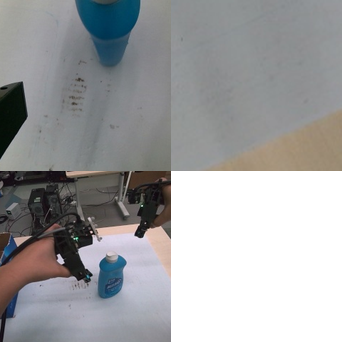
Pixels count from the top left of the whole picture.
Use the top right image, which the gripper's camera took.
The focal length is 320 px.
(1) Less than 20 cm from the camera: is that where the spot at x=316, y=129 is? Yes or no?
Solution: No
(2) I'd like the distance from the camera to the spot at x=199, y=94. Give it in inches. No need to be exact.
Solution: About 12 in.
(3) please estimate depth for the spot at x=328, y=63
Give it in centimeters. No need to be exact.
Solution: Somewhere near 35 cm.
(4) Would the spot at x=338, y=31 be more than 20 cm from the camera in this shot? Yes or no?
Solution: Yes
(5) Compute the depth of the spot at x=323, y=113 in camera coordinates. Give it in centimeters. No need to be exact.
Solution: I'd estimate 36 cm.
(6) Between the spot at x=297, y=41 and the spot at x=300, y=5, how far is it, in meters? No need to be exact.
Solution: Approximately 0.04 m.
